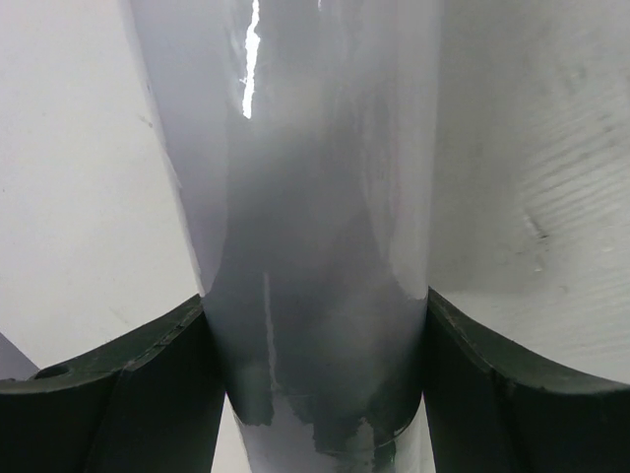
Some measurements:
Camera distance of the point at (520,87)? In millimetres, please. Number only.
112
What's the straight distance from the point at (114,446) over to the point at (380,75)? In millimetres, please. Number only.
76
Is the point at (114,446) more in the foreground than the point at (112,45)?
Yep
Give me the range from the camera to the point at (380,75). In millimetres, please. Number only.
73
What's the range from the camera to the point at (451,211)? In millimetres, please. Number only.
135
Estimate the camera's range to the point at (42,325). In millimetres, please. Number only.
247
